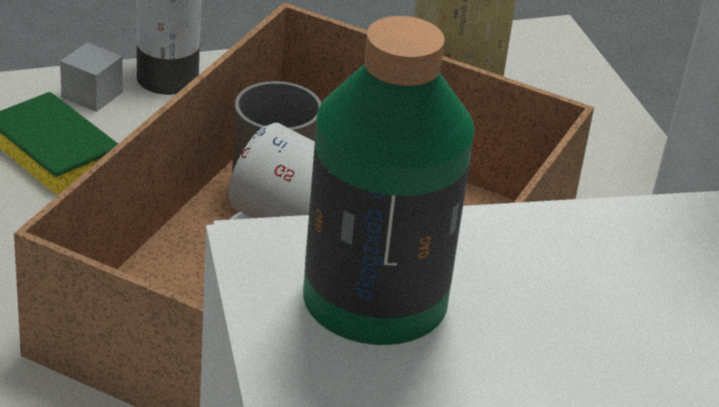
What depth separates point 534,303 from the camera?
716mm

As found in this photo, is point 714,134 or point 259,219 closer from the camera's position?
point 259,219

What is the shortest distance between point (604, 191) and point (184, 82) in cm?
40.8

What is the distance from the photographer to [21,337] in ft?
4.079

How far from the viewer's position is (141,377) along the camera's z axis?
1201 millimetres

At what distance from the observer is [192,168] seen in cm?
140.8

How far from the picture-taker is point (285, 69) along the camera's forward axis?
1509 millimetres

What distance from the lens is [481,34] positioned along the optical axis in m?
1.458

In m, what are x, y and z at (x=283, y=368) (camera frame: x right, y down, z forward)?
(-0.031, 0.067, 0.670)

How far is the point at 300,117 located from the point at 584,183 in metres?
0.274

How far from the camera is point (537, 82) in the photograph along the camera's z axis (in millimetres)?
1629

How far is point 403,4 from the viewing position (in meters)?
3.178

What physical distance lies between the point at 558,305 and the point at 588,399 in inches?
2.31

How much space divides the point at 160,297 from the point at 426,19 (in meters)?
0.465

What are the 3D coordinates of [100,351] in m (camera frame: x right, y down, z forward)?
(-0.191, 0.109, 1.208)

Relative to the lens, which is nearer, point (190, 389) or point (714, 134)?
point (714, 134)
